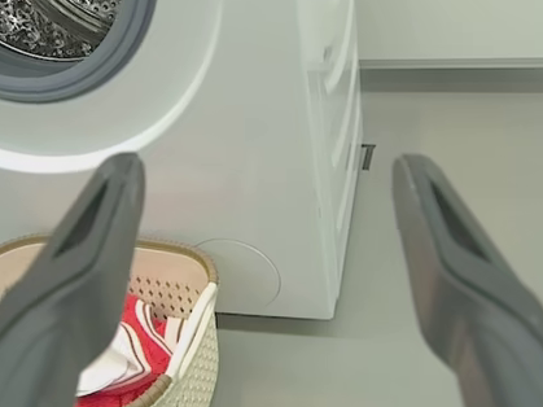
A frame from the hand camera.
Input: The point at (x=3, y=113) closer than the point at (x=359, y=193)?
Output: Yes.
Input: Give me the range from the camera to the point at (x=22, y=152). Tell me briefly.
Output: 668 mm from the camera.
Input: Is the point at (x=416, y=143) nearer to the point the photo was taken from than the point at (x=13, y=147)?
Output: No.
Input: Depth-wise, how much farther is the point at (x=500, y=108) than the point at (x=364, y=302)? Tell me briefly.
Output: Roughly 354 mm farther from the camera.
